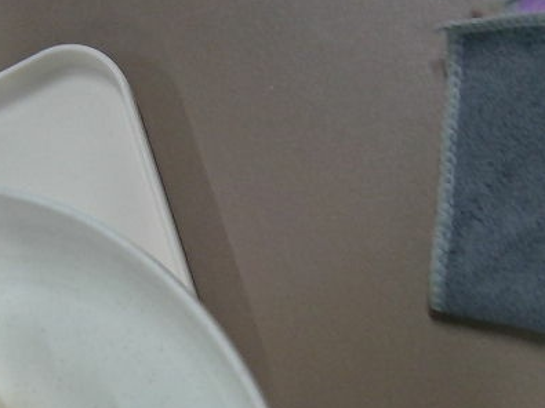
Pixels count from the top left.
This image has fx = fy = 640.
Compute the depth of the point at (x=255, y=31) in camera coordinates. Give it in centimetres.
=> Approximately 28.1 centimetres
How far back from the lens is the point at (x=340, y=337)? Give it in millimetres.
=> Approximately 253 millimetres
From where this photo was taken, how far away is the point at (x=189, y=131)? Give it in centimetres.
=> Approximately 28.2 centimetres
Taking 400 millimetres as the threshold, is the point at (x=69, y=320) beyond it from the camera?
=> No
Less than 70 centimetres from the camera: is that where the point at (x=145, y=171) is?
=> Yes
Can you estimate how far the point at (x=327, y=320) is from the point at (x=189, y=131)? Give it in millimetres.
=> Approximately 102 millimetres
